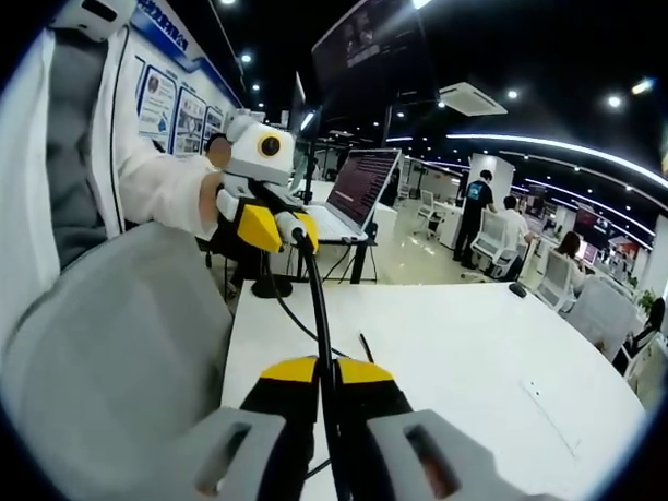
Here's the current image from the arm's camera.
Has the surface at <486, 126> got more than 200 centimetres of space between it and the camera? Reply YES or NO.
YES.

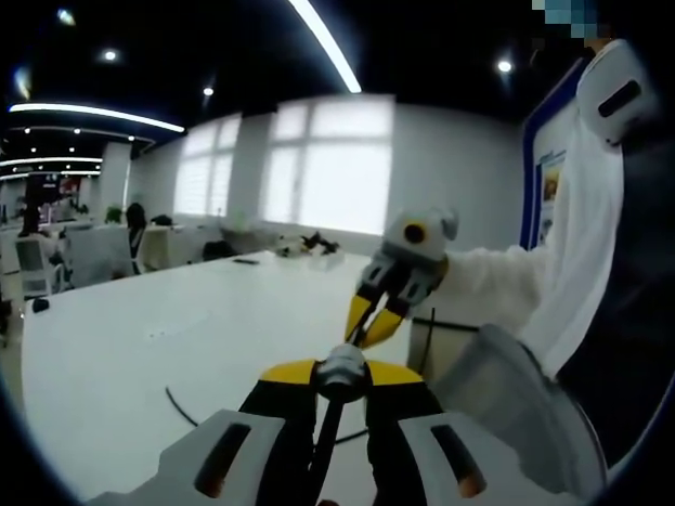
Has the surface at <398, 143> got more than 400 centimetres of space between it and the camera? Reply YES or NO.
NO.

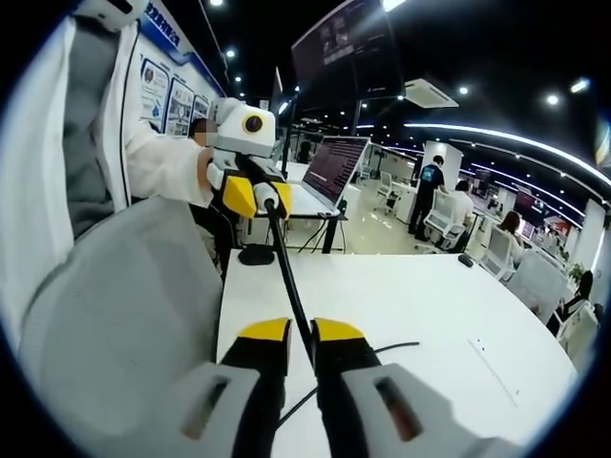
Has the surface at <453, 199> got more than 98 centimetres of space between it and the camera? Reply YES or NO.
YES.

